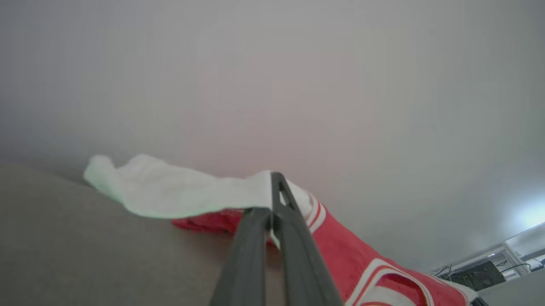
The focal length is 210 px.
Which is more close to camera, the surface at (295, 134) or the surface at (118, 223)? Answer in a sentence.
Of the surface at (295, 134) and the surface at (118, 223), nearest the camera position is the surface at (118, 223).
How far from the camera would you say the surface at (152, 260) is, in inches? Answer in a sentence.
From the viewpoint of this photo, the surface at (152, 260) is 8.7 inches away.
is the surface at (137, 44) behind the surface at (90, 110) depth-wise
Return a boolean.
false
